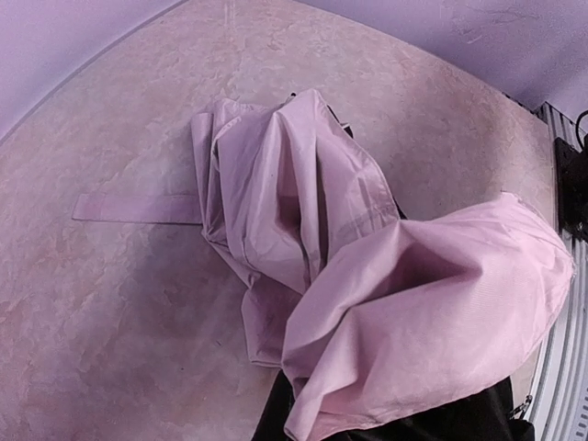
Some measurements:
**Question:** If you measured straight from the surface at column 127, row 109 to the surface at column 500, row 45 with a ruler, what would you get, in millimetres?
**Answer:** 633 millimetres

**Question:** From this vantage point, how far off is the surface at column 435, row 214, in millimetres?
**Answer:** 323 millimetres

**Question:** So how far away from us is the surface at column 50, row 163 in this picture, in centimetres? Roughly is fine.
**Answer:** 30 centimetres

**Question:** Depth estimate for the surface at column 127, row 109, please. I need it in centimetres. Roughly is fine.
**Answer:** 35 centimetres

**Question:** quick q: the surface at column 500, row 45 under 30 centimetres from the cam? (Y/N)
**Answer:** N

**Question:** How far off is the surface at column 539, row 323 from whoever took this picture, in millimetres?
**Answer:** 61 millimetres

